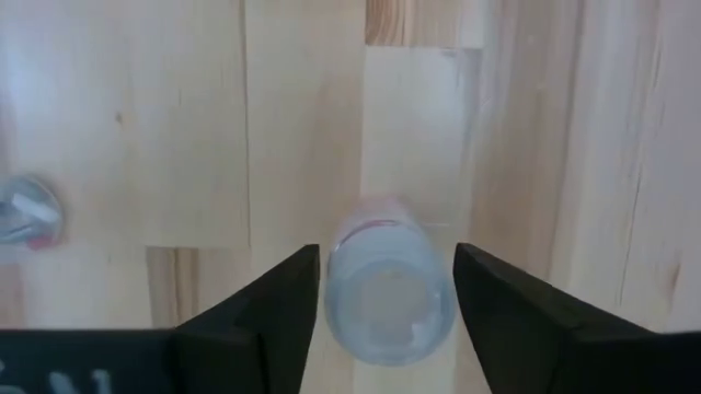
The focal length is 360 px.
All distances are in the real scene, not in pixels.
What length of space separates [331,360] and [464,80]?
0.13 m

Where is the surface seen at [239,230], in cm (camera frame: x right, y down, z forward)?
(-4.7, 1.2, 14.6)

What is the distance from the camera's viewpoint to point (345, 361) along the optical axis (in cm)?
15.6

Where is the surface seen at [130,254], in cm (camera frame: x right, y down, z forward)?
(-9.4, 2.3, 14.8)

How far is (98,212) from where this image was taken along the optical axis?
0.477 ft

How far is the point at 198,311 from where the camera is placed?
15.2 cm

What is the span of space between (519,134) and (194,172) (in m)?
0.13

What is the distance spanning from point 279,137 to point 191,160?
0.121 ft

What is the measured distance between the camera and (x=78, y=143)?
14.1 cm

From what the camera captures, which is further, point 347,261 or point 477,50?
point 477,50

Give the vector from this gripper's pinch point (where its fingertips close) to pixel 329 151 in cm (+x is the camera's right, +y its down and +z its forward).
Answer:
(-2.1, -3.8, 3.1)

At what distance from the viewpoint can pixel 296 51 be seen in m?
0.13

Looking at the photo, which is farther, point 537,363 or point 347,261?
point 347,261

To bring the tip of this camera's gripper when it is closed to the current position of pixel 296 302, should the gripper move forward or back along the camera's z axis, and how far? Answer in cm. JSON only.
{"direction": "back", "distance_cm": 3.0}

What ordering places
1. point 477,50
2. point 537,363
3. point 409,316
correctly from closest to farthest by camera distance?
1. point 537,363
2. point 409,316
3. point 477,50

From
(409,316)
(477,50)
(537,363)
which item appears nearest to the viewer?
(537,363)

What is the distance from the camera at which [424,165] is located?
0.460 feet

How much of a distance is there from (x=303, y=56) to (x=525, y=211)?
106mm

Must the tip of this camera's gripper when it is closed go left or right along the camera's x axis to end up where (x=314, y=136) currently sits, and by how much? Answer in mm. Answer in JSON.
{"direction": "left", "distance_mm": 26}

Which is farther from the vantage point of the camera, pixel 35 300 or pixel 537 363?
pixel 35 300

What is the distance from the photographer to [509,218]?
14.3 cm

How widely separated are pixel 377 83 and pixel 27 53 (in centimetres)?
13.4

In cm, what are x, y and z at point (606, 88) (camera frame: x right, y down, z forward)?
(9.5, -4.3, 13.4)

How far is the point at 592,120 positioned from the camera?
0.14m

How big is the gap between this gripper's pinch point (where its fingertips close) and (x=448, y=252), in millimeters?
46

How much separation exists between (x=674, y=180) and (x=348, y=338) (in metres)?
0.14

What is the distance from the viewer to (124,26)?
0.13 metres
